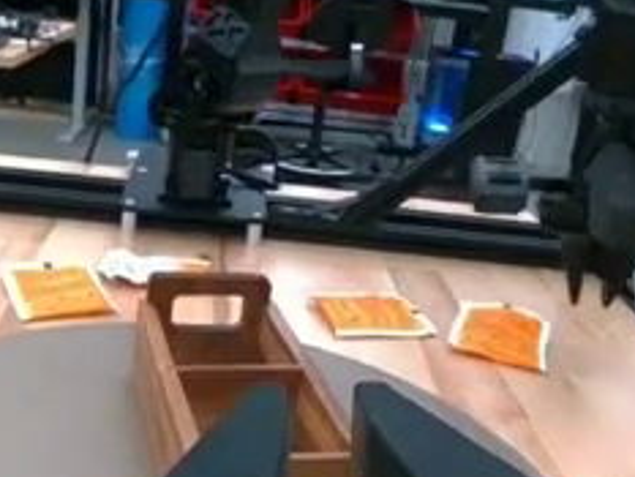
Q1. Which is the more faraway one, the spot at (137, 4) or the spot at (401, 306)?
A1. The spot at (137, 4)

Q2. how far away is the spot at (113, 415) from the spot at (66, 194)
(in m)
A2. Around 0.346 metres

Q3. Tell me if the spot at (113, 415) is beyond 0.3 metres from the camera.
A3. Yes

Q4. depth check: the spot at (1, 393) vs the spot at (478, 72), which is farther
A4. The spot at (478, 72)

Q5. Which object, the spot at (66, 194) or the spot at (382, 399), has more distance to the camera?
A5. The spot at (66, 194)

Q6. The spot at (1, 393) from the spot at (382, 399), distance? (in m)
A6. Around 0.406 metres

